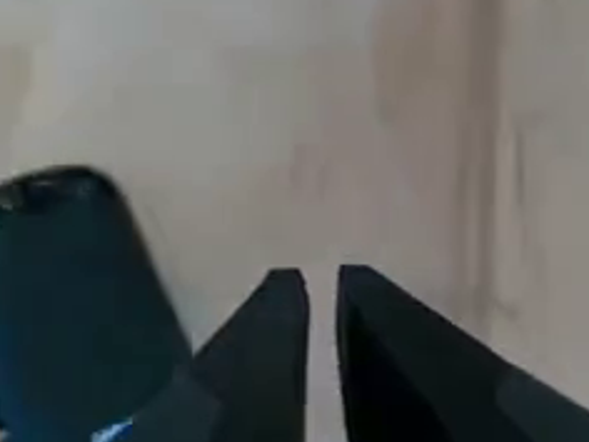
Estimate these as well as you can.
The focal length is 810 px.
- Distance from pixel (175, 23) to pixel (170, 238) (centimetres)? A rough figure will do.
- 6 centimetres
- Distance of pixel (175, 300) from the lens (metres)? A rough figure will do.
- 0.18 metres
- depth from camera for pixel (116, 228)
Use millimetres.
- 168 millimetres
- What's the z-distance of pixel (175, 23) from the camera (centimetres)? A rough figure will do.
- 22 centimetres
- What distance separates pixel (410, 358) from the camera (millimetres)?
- 80 millimetres
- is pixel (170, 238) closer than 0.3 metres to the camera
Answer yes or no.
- Yes
